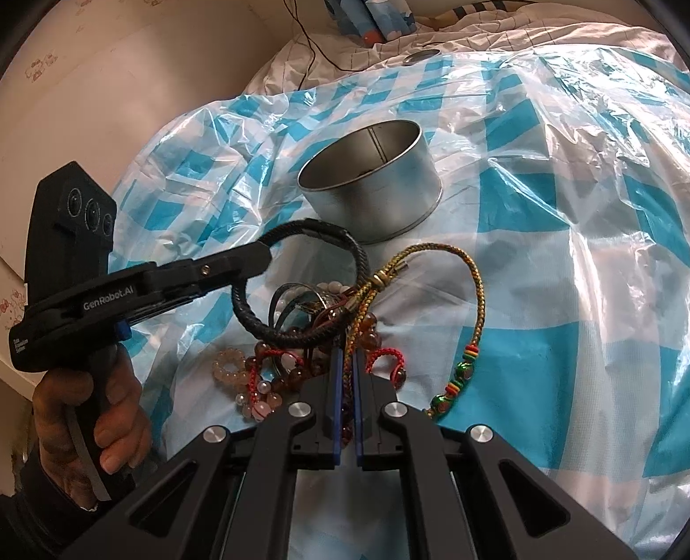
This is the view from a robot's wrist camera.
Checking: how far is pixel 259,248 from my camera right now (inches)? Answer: around 6.1 inches
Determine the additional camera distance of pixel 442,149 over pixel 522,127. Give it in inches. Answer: around 2.2 inches
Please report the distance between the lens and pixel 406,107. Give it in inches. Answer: around 11.7 inches
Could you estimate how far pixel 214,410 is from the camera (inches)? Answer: around 5.8 inches
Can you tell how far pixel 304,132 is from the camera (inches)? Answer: around 16.3 inches
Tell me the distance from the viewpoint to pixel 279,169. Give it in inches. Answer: around 13.2 inches
